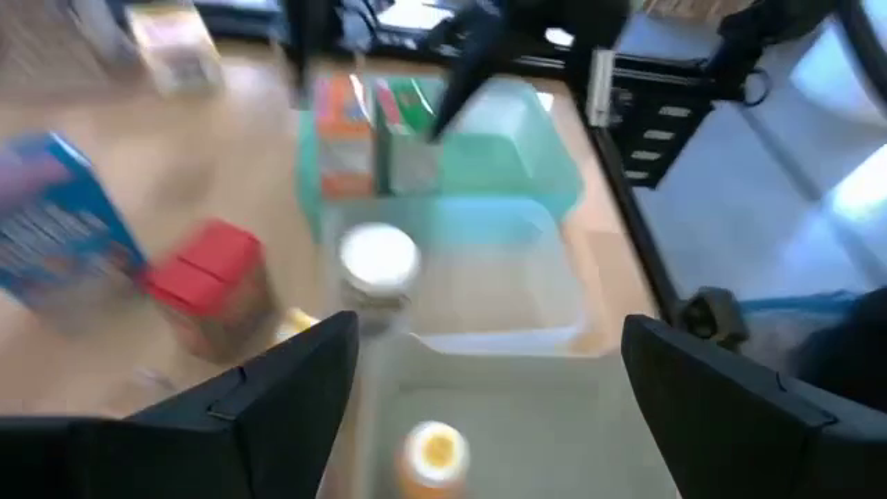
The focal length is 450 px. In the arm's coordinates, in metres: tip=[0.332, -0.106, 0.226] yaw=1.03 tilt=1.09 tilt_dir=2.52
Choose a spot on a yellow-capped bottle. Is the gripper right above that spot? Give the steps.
Yellow-capped bottle: pixel (437, 453)
Where the gripper would land: (425, 488)
Offset right in the image ≈ 0.005 m
Offset up in the image ≈ 0.013 m
Image right, in the arm's axes = (cos(yaw), sin(yaw)) = (cos(1.03), sin(1.03)) = (0.515, 0.857)
Image up, in the arm's axes = (-sin(yaw), cos(yaw)) = (-0.857, 0.515)
Move = offset right * image right + offset up * image up = 0.005 * (0.515, 0.857) + 0.013 * (-0.857, 0.515) = (-0.009, 0.011) m
Target = tip + move = (0.332, -0.106) + (-0.009, 0.011) = (0.323, -0.095) m
Distance to move = sqrt((-0.009)^2 + 0.011^2) = 0.014 m
Lined up (within 0.02 m)? 0.014 < 0.02, so yes
